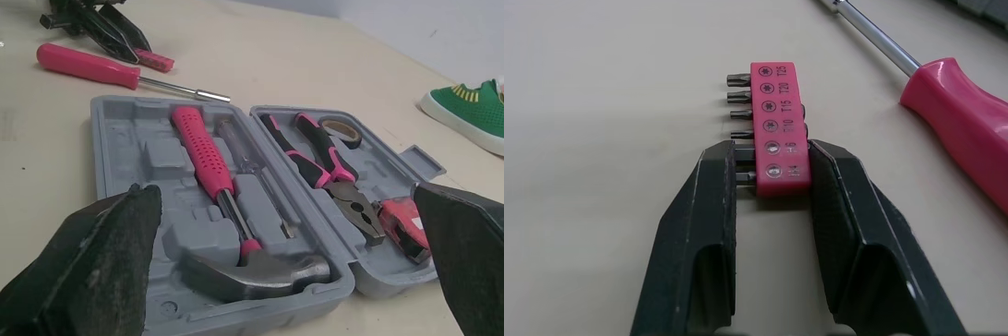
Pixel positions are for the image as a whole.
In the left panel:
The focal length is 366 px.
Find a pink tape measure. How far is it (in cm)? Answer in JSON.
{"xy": [402, 221], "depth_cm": 24.0}
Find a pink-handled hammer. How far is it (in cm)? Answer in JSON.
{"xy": [200, 151], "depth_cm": 25.0}
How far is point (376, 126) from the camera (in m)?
0.43
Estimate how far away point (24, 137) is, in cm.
24.3
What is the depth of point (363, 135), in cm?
35.5
